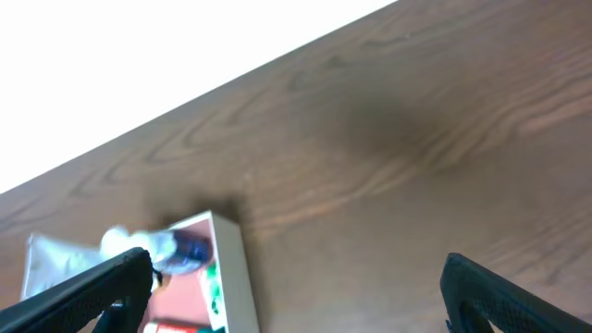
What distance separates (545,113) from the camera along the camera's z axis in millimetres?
419

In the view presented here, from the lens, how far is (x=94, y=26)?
46.4 cm

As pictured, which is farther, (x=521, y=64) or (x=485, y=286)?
(x=521, y=64)

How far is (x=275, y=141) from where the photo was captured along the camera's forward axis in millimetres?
549

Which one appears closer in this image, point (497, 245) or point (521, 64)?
point (497, 245)

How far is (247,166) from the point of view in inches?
21.54

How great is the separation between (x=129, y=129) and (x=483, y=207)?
2.309 ft

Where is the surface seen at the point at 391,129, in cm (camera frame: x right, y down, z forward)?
(15.9, -5.7, 48.5)

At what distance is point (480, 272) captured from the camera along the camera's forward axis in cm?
7.7

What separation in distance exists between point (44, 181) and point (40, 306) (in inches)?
33.67

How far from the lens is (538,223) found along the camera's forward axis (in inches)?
14.59

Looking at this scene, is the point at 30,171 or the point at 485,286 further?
the point at 30,171

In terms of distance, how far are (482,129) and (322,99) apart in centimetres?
26.1

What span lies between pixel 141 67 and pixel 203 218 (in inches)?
12.71

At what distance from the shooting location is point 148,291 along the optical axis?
9.6 centimetres

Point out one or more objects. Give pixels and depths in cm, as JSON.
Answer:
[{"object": "container", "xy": [231, 267], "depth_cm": 41.9}]

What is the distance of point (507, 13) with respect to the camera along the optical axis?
1.645 ft

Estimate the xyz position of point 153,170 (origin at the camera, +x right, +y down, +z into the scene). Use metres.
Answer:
(-0.289, 0.011, 0.617)
